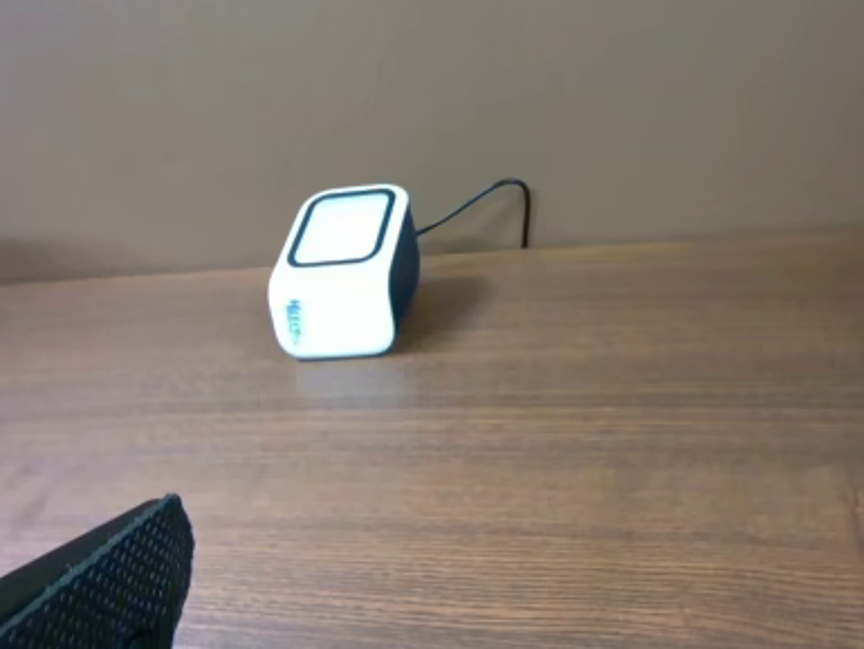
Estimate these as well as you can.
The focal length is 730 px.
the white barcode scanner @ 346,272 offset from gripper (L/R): left by 13.6 centimeters
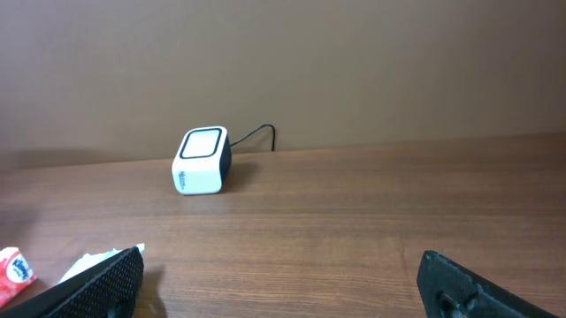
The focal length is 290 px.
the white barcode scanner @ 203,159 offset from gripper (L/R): left by 13.7 centimeters
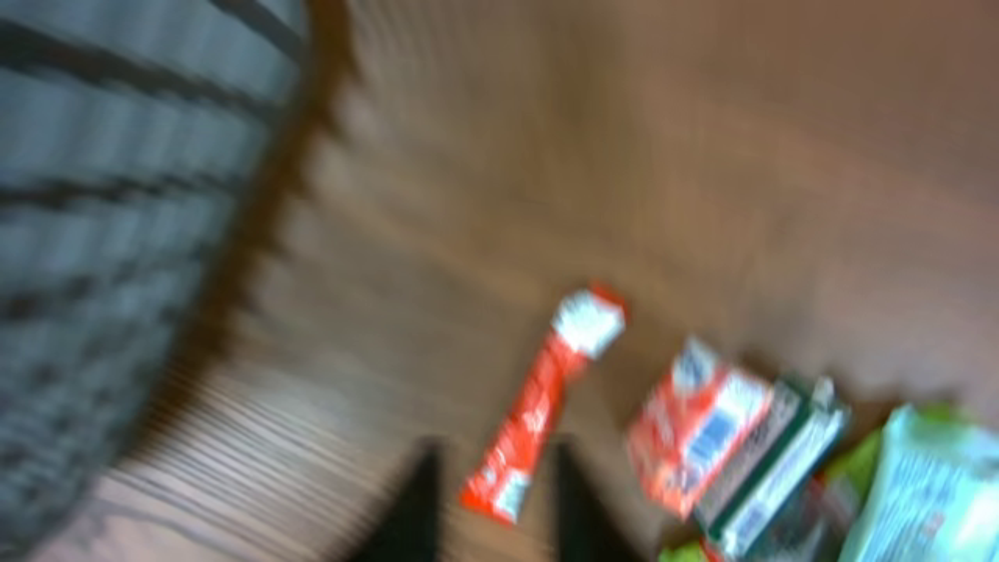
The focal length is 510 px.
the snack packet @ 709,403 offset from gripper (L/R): right by 9.6 centimeters
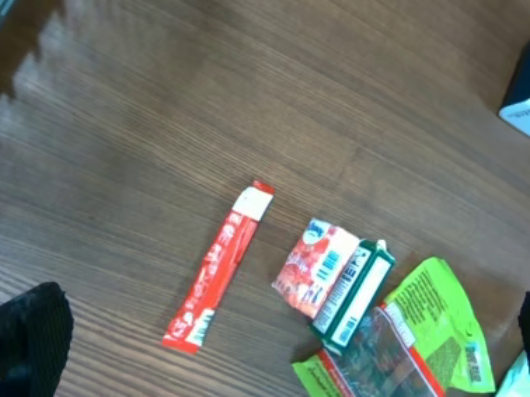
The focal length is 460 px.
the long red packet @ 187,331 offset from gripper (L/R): left by 9.1 centimeters
